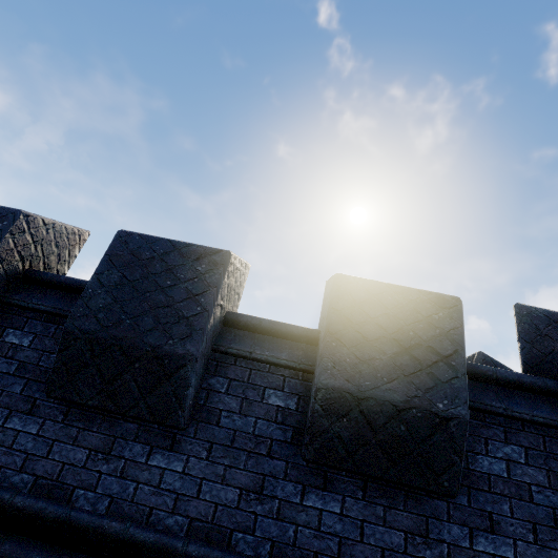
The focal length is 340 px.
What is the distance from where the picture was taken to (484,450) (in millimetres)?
3332

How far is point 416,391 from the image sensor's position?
3084 millimetres

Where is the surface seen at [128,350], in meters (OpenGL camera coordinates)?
(-1.43, -0.68, -3.25)

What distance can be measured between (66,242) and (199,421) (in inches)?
127

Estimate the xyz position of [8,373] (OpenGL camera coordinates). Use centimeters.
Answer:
(-284, -99, -362)

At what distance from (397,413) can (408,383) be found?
28 cm

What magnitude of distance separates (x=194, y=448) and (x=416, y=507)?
2102mm

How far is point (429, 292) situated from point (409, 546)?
226cm

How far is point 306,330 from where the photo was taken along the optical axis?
3871 mm

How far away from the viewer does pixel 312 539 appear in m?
3.03

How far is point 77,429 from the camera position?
340 centimetres

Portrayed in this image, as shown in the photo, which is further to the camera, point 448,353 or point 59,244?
point 59,244

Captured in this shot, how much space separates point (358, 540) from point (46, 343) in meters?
3.67

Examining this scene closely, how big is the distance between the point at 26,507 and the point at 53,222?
3155mm

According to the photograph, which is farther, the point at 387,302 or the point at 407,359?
the point at 387,302

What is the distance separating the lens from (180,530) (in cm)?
306

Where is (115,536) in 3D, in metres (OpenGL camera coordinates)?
(-1.39, -2.19, -3.00)

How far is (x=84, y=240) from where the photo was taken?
201 inches

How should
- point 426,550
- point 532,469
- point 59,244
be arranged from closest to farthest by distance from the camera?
point 426,550
point 532,469
point 59,244

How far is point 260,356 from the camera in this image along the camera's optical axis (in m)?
3.63

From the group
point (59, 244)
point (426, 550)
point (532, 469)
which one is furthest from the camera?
point (59, 244)

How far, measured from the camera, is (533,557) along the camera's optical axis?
2982 mm

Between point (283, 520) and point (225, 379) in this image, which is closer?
point (283, 520)
